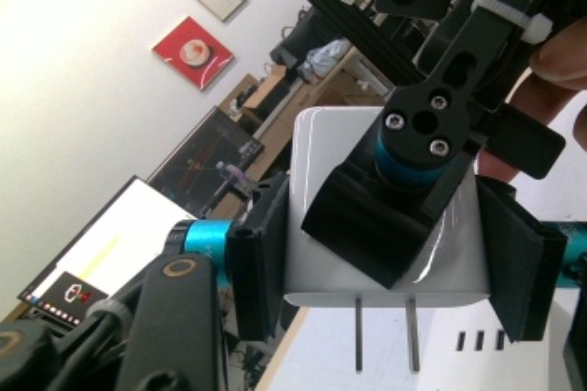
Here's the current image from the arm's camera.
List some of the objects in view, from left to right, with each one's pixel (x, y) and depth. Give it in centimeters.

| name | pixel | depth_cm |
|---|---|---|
| computer monitor | [130, 232] | 153.1 |
| red poster | [188, 49] | 298.7 |
| black monitor | [192, 177] | 173.4 |
| cardboard box | [246, 80] | 317.0 |
| cardboard box | [276, 75] | 301.2 |

